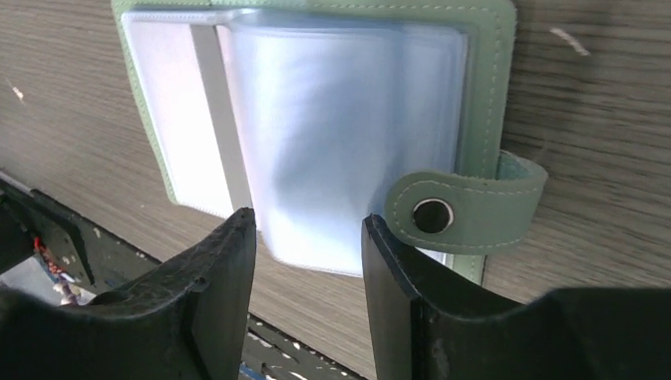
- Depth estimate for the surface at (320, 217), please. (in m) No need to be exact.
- approximately 0.16 meters
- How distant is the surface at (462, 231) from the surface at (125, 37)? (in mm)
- approximately 150 millimeters
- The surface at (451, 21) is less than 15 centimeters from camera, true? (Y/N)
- Y
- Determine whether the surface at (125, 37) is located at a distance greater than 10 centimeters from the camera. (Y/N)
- Y
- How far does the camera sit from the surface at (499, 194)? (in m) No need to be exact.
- approximately 0.11 meters
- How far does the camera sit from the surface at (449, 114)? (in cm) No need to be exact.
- approximately 12 centimeters
